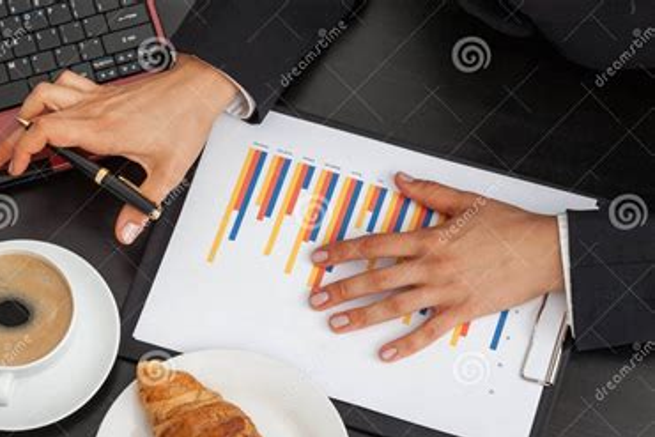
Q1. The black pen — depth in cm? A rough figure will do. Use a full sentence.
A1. The estimated depth of the black pen from the camera is 117cm.

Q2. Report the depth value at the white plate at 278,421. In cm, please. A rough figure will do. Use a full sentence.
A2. The white plate at 278,421 appears at a camera distance of 116cm.

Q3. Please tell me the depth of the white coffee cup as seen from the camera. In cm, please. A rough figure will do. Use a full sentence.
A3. The white coffee cup has a depth from the camera of 112cm.

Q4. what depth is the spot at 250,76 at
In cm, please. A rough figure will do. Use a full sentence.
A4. The spot at 250,76 appears at a camera distance of 120cm.

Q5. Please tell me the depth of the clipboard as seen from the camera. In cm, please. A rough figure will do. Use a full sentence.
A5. The distance between the lens and the clipboard is 116cm.

